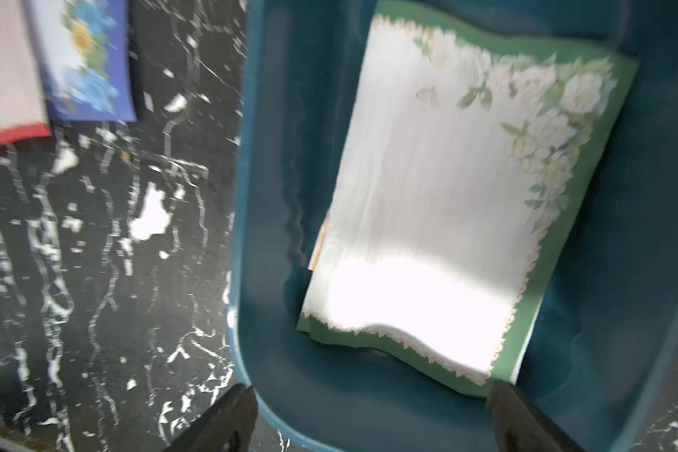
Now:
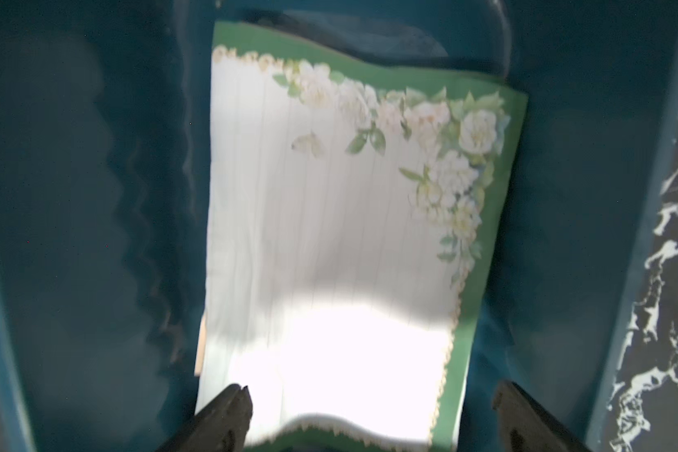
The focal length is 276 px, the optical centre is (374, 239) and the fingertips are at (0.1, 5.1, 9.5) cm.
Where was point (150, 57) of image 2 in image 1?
[330, 23]
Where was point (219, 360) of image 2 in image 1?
[331, 257]
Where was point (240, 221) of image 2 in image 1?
[367, 149]
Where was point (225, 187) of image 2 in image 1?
[361, 123]
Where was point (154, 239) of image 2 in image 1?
[302, 153]
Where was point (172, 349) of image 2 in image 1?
[299, 241]
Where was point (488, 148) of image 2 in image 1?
[589, 109]
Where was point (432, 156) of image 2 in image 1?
[533, 113]
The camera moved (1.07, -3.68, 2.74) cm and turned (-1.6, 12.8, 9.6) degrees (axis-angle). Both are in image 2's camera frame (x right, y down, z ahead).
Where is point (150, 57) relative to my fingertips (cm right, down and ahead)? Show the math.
Same point in image 1: (330, 23)
Lens distortion: small, but non-square pixels can throw off triangulation
Depth by eye: about 9.6 cm
Right of the camera: about -7.8 cm
Down from the camera: about -5.9 cm
From the fingertips = (right, down, depth) - fingertips = (-7.8, -5.9, 9.6) - (0.1, 5.1, 9.5) = (-7.9, -11.0, 0.1) cm
If I closed now, would that point be between the fingertips? no
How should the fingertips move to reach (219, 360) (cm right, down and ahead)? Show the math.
Same point in image 1: (331, 257)
Lens distortion: small
With the camera's turn undone = (331, 257) rotated by (1.6, -12.8, -9.6) degrees = (268, 263)
Shift in y = 263 - 360 = -97 px
Pixels from centre = 263 - 239 = 24 px
Depth = (focal length * move down - pixels from centre * move ahead) / shift = (276 * (-3.68) - 24 * 2.74) / (-97) = (-1015.68 - 65.76) / (-97) = -1081.44 / (-97) = 11.1 cm
Right of the camera: about -6.2 cm
Down from the camera: about 4.6 cm
From the fingertips = (right, down, depth) - fingertips = (-6.2, 4.6, 11.1) - (0.1, 5.1, 9.5) = (-6.3, -0.5, 1.6) cm
If I closed now, would that point be between the fingertips? no
